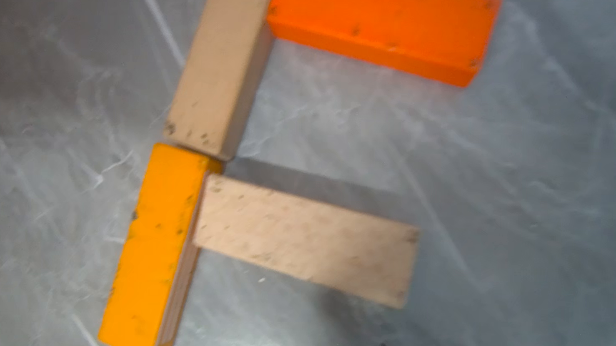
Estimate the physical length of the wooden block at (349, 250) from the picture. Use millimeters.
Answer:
88
